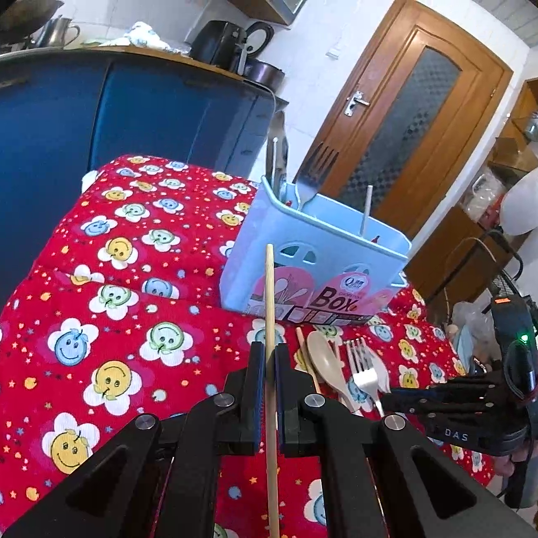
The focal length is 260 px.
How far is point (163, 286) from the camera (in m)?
0.227
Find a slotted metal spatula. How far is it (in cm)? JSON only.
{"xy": [315, 166], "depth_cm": 20.3}
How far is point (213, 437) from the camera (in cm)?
6.4
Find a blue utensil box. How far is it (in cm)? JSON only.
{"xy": [319, 248], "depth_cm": 19.4}
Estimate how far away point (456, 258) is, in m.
1.030
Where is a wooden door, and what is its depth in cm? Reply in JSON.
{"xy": [402, 116], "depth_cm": 111.8}
